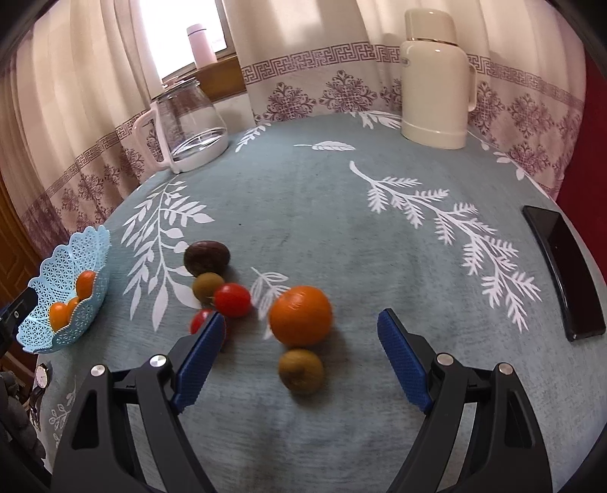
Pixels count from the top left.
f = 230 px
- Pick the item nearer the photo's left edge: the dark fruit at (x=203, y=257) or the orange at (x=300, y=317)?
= the dark fruit
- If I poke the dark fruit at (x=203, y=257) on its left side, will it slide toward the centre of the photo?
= yes
